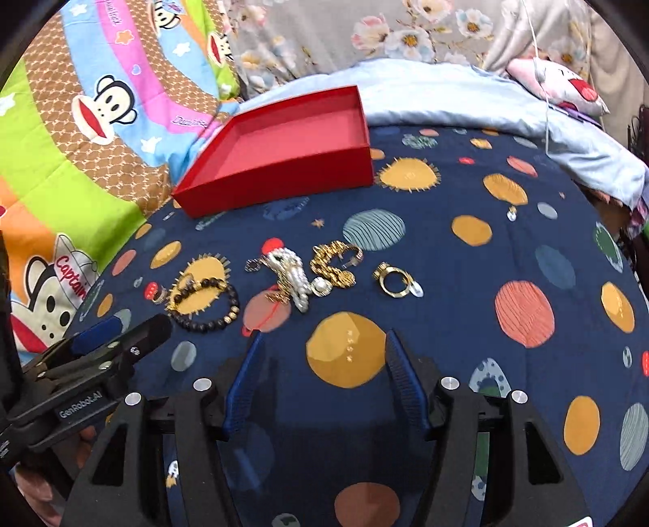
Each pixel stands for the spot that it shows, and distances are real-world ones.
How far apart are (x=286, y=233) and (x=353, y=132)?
0.212 m

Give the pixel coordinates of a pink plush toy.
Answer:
(568, 85)

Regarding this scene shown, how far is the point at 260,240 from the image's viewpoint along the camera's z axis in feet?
0.732

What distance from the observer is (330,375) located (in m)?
0.128

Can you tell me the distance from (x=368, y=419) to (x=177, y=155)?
56.9cm

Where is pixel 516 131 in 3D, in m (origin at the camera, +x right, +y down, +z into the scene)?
(0.344, -0.256, 0.298)

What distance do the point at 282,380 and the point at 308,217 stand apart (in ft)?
0.485

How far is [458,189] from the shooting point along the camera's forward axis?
0.701 ft

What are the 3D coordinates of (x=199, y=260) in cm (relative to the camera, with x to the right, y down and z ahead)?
(-12.5, -1.2, 22.6)

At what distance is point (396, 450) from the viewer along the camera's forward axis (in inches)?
3.68

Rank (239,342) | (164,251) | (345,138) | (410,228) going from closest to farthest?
(239,342) < (410,228) < (164,251) < (345,138)

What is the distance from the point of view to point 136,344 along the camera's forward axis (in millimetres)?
104

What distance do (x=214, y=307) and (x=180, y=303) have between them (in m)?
0.043

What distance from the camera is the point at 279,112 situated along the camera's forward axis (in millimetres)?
384

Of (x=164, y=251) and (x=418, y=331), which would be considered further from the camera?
(x=164, y=251)

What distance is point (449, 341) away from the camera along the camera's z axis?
0.124 metres

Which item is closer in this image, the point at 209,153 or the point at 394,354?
the point at 394,354

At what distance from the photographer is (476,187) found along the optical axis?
0.212 metres
